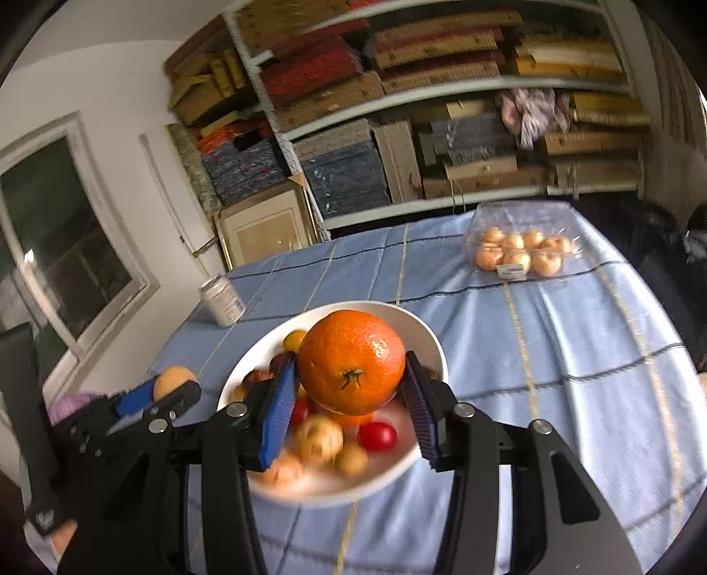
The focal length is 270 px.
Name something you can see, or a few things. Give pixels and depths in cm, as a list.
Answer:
- bright orange (351,362): 9.6 cm

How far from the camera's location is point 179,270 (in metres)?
1.309

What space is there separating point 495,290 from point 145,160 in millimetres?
1681

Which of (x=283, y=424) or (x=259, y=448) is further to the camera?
(x=283, y=424)

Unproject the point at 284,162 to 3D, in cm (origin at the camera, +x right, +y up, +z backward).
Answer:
(-35.0, 69.3, -131.6)

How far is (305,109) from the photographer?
1.042 metres

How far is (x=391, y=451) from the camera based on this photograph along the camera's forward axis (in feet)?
0.656

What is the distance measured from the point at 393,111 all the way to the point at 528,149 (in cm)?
66.2

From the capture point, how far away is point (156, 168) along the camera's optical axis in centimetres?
112.0

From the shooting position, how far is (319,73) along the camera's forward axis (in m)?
0.859

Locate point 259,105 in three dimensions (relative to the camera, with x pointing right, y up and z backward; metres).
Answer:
(-0.586, 1.201, -1.393)

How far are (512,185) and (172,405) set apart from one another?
1350 mm

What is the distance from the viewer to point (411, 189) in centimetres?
123.0

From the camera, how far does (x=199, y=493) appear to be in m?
0.213

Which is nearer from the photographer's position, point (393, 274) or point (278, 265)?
point (393, 274)

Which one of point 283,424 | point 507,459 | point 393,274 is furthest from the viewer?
point 393,274

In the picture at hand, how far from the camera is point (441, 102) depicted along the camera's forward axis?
38.52 inches

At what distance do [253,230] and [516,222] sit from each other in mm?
1348
